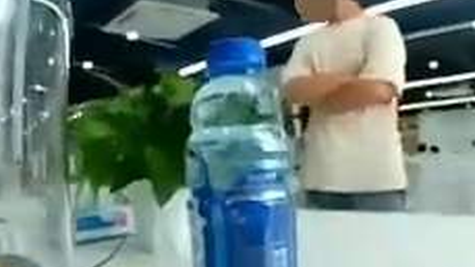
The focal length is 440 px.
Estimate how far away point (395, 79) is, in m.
1.330
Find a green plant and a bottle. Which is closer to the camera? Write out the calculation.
Green plant: pixel (129, 135), depth ≈ 65.9 cm
Bottle: pixel (239, 162), depth ≈ 25.8 cm
Depths: 25.8 < 65.9
Closer to the camera: bottle
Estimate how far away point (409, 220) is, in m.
1.035
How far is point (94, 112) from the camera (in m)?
0.622
